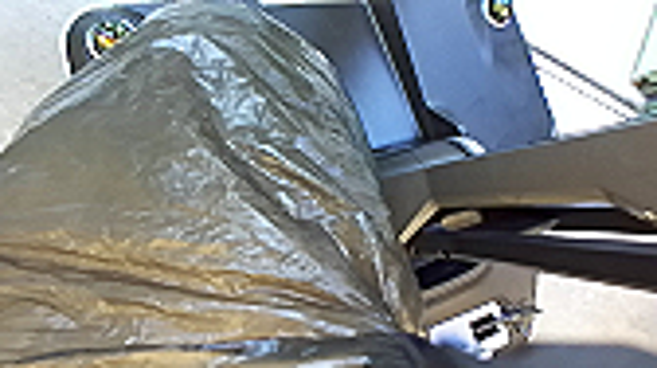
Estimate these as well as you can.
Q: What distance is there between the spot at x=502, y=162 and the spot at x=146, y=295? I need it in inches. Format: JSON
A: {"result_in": 8}
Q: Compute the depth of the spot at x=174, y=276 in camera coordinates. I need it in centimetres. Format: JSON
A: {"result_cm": 12}
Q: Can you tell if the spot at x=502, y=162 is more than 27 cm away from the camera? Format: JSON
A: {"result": false}
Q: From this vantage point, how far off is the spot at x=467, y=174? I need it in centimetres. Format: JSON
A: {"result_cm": 24}
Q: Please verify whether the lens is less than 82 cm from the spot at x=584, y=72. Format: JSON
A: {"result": false}
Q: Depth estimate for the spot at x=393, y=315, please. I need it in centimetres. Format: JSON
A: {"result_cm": 13}
